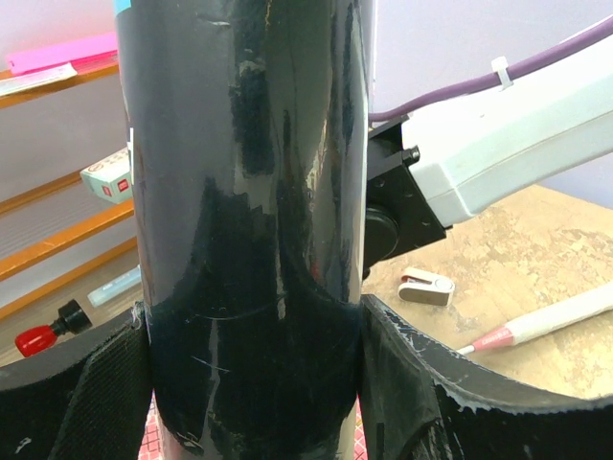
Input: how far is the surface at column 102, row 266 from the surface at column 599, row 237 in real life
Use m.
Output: 0.720 metres
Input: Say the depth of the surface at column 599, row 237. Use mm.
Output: 600 millimetres
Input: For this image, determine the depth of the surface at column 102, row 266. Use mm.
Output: 590 millimetres
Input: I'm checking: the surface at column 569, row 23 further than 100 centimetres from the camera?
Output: No
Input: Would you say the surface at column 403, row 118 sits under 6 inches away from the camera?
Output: No
